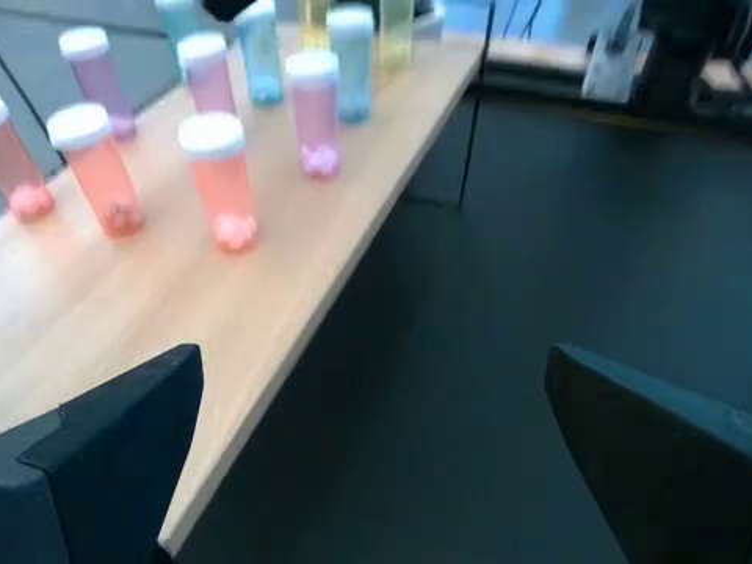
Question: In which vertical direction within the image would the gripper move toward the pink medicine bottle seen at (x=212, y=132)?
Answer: up

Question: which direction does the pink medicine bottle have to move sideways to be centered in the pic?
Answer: right

